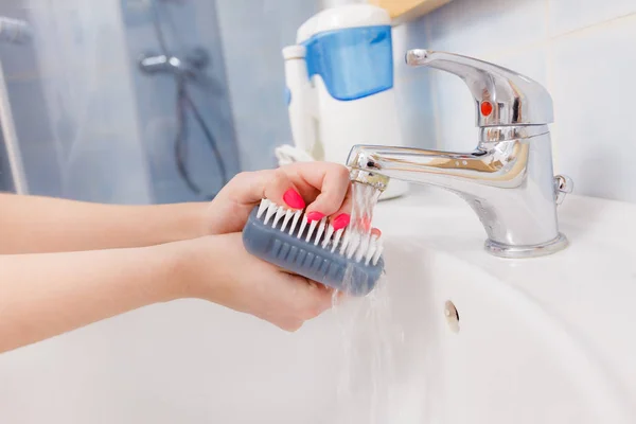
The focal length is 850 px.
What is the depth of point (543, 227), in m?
0.528
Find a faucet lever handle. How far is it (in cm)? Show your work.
Location: (493, 89)
Edge pixels: (409, 50), (552, 119)
Span in pixels = √((552 − 409)² + (119 − 50)²) = 159 px
Real span ≈ 9.6 cm
Distance from the camera = focal length × real span / span in pixels = 850 × 9.6 / 159 = 51.3 cm
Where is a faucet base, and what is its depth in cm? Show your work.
Location: (527, 249)
Edge pixels: (486, 250), (568, 244)
Span in pixels = √((568 − 486)² + (250 − 244)²) = 82 px
Real span ≈ 5.2 cm
Distance from the camera = focal length × real span / span in pixels = 850 × 5.2 / 82 = 53.9 cm
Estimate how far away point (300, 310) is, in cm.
52.7
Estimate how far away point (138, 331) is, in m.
0.644
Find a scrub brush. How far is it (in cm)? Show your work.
Location: (314, 248)
Edge pixels: (246, 224), (382, 272)
Span in pixels = √((382 − 246)² + (272 − 224)²) = 144 px
Real span ≈ 8.5 cm
Distance from the camera = focal length × real span / span in pixels = 850 × 8.5 / 144 = 50.2 cm
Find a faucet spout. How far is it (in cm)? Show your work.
Location: (484, 184)
Edge pixels: (355, 146), (554, 206)
Span in pixels = √((554 − 355)² + (206 − 146)²) = 208 px
Real span ≈ 12.8 cm
Distance from the camera = focal length × real span / span in pixels = 850 × 12.8 / 208 = 52.3 cm
